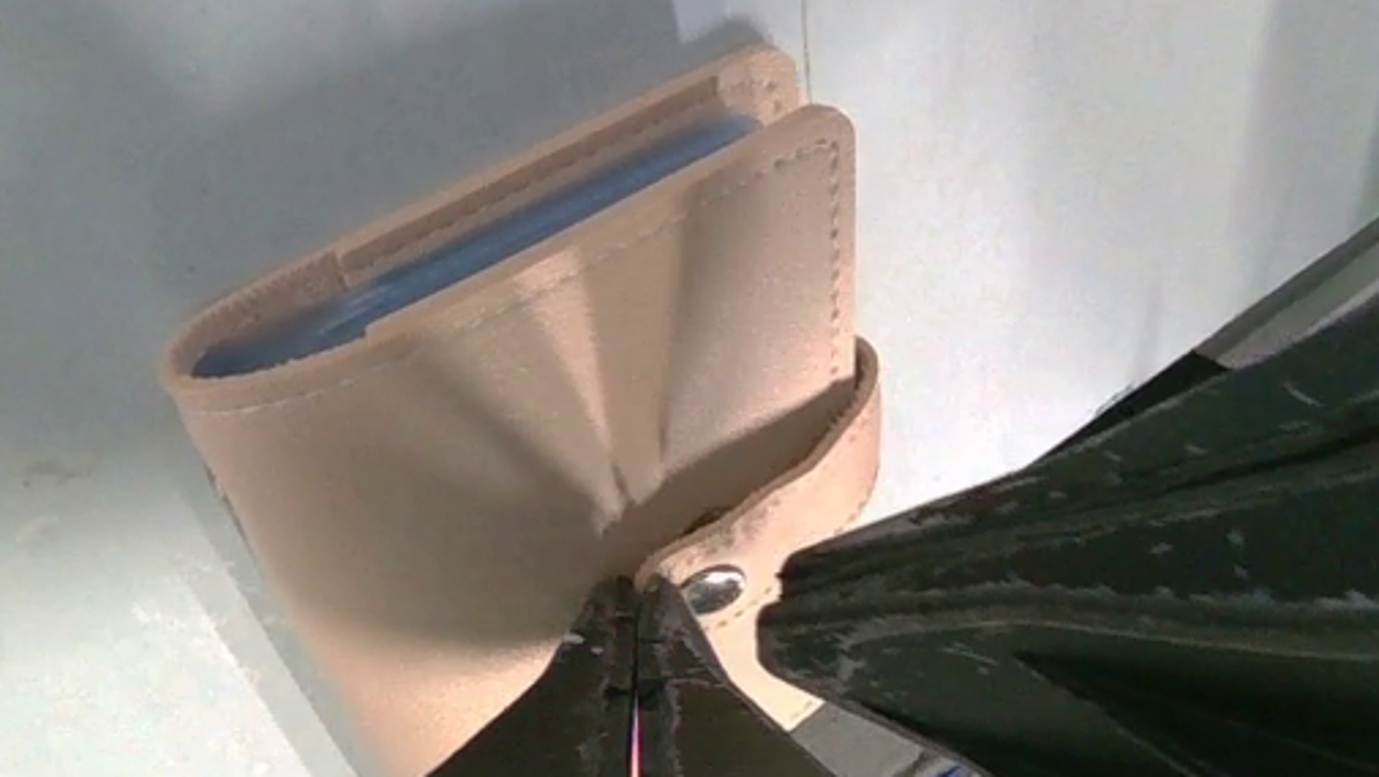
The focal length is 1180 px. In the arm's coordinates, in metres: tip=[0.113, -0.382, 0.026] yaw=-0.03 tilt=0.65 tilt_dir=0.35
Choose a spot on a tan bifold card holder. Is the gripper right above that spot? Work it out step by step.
Tan bifold card holder: pixel (527, 402)
Spot straight below the gripper: (568, 544)
Offset right in the picture ≈ -0.011 m
Offset up in the picture ≈ 0.035 m
Picture right, in the arm's axes = (cos(yaw), sin(yaw)) = (cos(-0.03), sin(-0.03)) = (1.000, -0.030)
Picture up, in the arm's axes = (-sin(yaw), cos(yaw)) = (0.030, 1.000)
Move = offset right * picture right + offset up * picture up = -0.011 * (1.000, -0.030) + 0.035 * (0.030, 1.000) = (-0.010, 0.035) m
Target = tip + move = (0.113, -0.382) + (-0.010, 0.035) = (0.103, -0.347) m
Distance to move = sqrt((-0.010)^2 + 0.035^2) = 0.036 m
Lined up (within 0.02 m)? 0.036 >= 0.02, so no
